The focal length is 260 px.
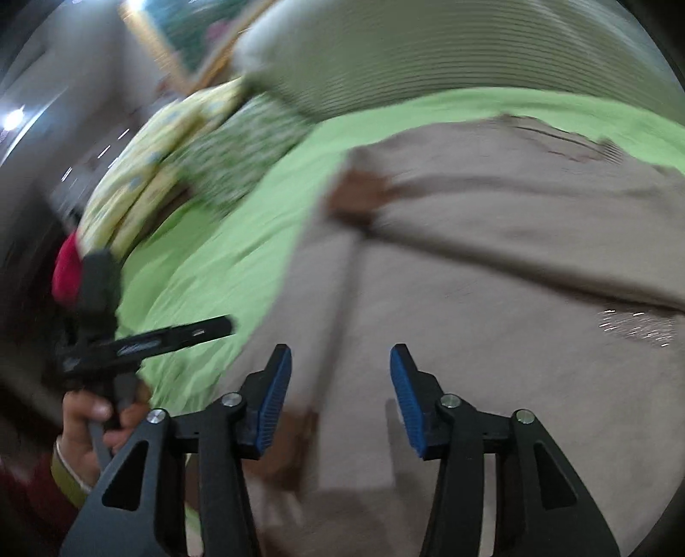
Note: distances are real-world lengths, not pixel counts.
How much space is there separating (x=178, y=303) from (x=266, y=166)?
36.7 cm

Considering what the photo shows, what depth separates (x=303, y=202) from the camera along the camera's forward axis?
15.63 inches

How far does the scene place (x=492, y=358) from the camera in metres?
0.148

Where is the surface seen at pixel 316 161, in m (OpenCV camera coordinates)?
(-0.042, -0.227, 0.469)

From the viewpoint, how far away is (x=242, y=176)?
561mm

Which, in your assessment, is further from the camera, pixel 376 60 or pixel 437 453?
pixel 376 60

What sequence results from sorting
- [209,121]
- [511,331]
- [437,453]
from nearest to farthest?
1. [437,453]
2. [511,331]
3. [209,121]

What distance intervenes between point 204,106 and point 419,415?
80.3 cm

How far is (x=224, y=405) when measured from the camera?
0.073 meters

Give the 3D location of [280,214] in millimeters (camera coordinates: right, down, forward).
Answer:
(-95, -108, 416)

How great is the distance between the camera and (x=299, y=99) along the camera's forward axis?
0.508m

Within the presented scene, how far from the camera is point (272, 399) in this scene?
8.4 cm

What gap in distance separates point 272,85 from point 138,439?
0.696 m

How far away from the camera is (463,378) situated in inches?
5.93

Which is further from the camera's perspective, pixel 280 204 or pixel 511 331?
pixel 280 204

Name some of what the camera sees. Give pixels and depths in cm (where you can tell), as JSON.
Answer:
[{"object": "yellow patterned pillow", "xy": [145, 180], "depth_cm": 46.4}, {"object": "garment", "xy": [492, 257]}]

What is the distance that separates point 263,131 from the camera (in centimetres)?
55.3

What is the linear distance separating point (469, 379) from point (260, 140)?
635 millimetres
